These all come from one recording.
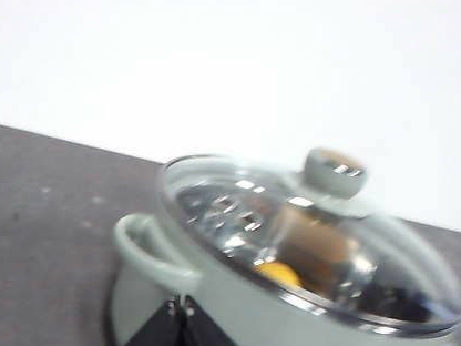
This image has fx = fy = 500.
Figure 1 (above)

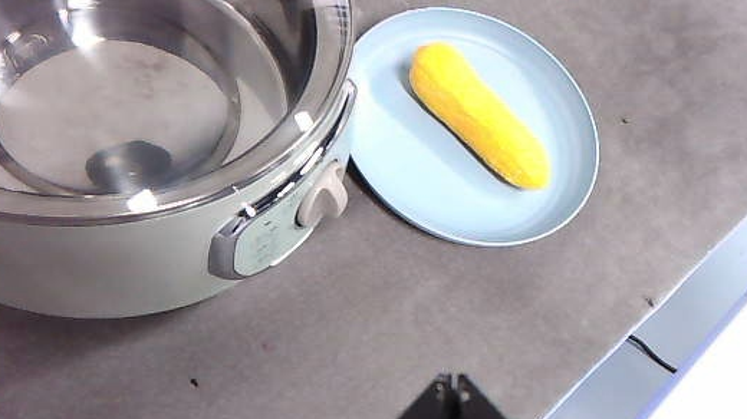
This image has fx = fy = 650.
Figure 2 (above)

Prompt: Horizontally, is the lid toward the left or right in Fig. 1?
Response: right

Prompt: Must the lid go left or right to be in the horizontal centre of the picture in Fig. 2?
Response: right

